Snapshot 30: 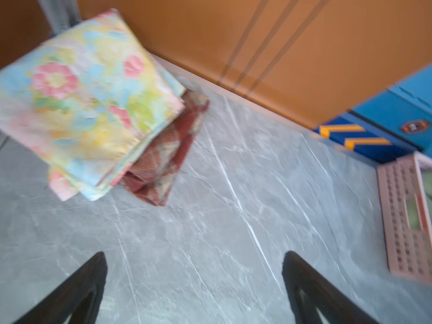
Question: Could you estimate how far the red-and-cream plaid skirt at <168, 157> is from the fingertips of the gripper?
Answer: Something like 20.2 cm.

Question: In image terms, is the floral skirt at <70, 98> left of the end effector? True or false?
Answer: True

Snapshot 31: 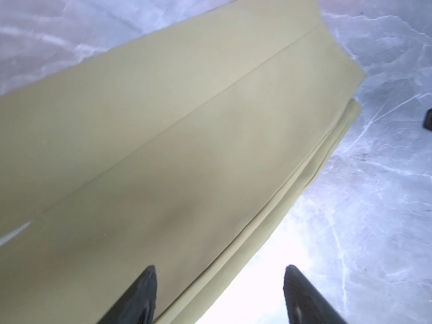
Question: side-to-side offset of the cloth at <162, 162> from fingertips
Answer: About 5.3 cm left, I think.

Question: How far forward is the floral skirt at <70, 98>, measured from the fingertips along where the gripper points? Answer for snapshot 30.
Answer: 18.8 cm forward.

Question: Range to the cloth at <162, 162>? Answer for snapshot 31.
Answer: Close to 17.9 cm.

